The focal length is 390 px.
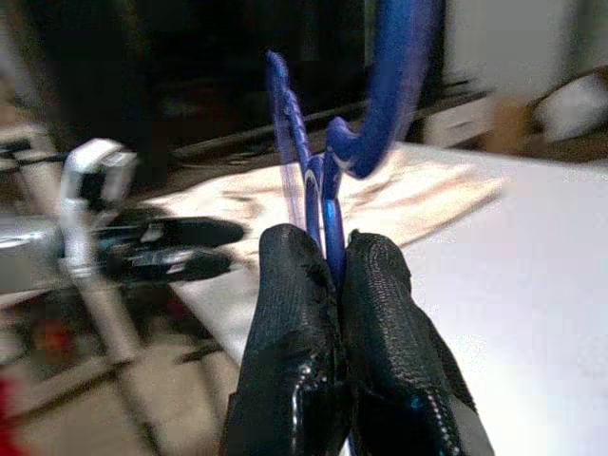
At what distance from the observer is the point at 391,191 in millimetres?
655

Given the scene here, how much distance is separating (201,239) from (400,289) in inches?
10.61

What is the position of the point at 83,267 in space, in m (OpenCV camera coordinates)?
(-0.159, 0.033, 0.280)

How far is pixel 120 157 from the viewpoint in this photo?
282mm

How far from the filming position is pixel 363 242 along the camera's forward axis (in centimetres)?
8.5

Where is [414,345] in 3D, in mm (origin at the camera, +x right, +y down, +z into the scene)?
(18, 20, 61)

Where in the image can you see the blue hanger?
(328, 181)

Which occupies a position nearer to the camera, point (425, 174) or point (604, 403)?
point (604, 403)

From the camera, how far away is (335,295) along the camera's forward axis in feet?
0.26

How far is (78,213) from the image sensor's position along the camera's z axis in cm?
27.1

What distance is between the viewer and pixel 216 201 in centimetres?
71.7

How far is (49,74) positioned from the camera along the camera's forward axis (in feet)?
3.42

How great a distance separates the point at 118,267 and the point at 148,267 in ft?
0.08

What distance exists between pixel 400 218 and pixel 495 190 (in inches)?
7.73

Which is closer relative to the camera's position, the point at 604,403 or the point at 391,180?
the point at 604,403

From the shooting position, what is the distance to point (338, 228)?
0.295 feet

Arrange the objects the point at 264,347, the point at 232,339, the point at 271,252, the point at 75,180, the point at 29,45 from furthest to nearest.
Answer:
the point at 29,45, the point at 232,339, the point at 75,180, the point at 271,252, the point at 264,347

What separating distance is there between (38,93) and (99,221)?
1003mm
